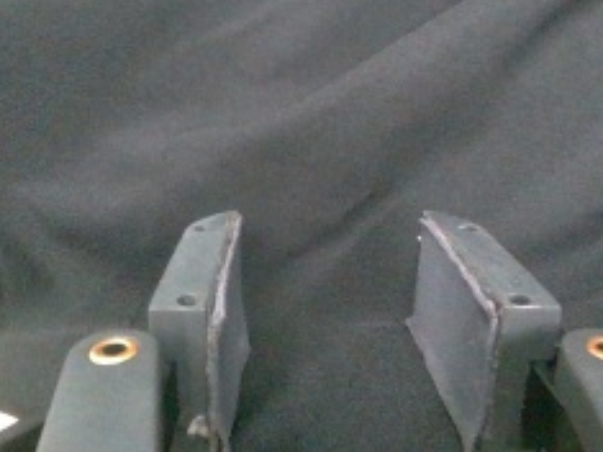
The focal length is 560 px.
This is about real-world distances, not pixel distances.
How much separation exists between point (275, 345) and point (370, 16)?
0.283 feet

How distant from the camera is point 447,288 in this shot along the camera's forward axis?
0.283 feet

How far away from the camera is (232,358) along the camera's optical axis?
0.266 ft

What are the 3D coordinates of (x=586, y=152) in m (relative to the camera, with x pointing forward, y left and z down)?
(0.121, -0.061, -0.016)

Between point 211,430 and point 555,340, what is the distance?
0.046 m

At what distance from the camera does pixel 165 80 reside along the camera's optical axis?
13.0 centimetres

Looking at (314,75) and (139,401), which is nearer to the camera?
(139,401)

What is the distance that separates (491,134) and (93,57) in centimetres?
9.3

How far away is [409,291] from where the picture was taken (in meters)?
0.107

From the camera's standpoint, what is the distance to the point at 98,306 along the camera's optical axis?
10.2cm

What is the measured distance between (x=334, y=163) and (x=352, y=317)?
3.2 cm

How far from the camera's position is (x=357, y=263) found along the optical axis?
10.9 cm

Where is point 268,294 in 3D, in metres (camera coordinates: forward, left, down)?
(0.106, 0.006, 0.013)

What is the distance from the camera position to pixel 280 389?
0.320 feet

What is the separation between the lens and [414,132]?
12.3 centimetres

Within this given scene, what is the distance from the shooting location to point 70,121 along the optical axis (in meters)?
0.123

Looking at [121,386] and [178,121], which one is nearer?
[121,386]

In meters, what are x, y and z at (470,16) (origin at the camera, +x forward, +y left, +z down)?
(0.140, -0.042, -0.052)

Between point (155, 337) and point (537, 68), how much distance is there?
0.371ft

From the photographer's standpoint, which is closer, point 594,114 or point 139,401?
point 139,401

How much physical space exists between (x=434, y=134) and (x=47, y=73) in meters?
0.089
